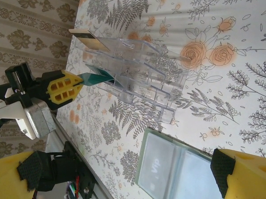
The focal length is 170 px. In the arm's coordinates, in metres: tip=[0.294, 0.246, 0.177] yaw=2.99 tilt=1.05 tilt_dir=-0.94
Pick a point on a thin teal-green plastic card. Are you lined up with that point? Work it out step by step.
Thin teal-green plastic card: pixel (97, 78)
Going straight down, the gripper lands at: (239, 142)
Offset right in the picture ≈ -0.179 m
Offset up in the picture ≈ 0.107 m
Picture right, in the arm's axes = (cos(yaw), sin(yaw)) = (cos(2.99), sin(2.99)) = (-0.989, 0.151)
Picture up, in the arm's axes = (-sin(yaw), cos(yaw)) = (-0.151, -0.989)
Move = offset right · picture right + offset up · picture up = -0.179 · (-0.989, 0.151) + 0.107 · (-0.151, -0.989) = (0.161, -0.133) m
Target = tip + move = (0.294, 0.246) + (0.161, -0.133) = (0.455, 0.113) m
Distance to move = √(0.161² + (-0.133)²) = 0.209 m
Lined up (within 0.02 m)? 0.209 ≥ 0.02, so no
